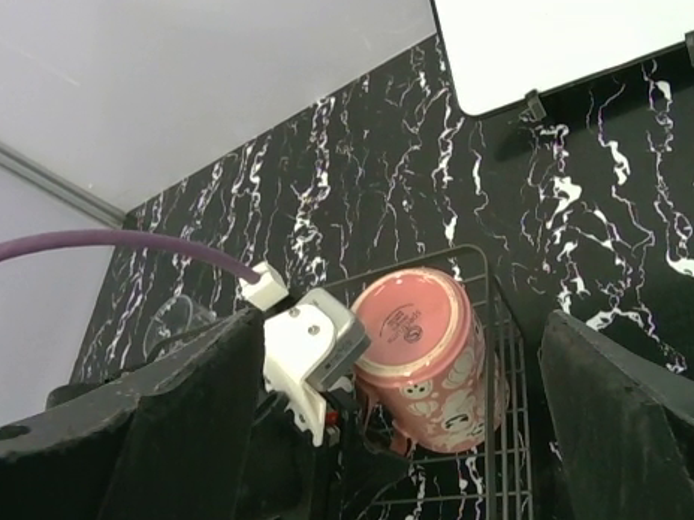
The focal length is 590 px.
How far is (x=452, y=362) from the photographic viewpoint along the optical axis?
35.2 centimetres

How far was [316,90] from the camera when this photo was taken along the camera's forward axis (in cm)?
90.5

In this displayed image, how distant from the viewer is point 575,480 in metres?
0.116

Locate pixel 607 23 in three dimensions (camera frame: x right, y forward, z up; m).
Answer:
(0.246, 0.526, 0.224)

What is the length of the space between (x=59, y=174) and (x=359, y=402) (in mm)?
931

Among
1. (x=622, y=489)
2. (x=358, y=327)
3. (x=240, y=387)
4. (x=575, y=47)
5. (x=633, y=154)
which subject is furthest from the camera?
(x=575, y=47)

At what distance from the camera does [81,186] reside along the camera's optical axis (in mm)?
1124

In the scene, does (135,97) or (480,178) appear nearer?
(480,178)

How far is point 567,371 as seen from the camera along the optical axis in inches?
4.73

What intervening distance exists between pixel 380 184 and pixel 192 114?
1.319ft

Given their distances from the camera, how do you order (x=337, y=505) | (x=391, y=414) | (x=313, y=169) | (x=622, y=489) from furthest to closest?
(x=313, y=169) > (x=391, y=414) > (x=337, y=505) > (x=622, y=489)

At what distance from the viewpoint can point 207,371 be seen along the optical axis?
11.2cm

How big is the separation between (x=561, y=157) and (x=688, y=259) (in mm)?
171

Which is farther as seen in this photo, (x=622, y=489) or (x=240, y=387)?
(x=240, y=387)

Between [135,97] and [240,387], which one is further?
[135,97]

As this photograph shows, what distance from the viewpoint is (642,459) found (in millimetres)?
81

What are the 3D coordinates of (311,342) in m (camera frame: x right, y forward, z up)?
(-0.017, 0.303, -0.042)

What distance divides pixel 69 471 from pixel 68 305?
1.087 metres

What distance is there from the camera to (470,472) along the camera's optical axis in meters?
0.465

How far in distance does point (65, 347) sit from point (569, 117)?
883mm

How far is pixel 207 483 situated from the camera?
0.112 meters

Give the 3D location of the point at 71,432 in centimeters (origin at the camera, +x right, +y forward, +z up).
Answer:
(-3.5, 7.8, -2.2)

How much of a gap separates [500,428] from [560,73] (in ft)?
1.123
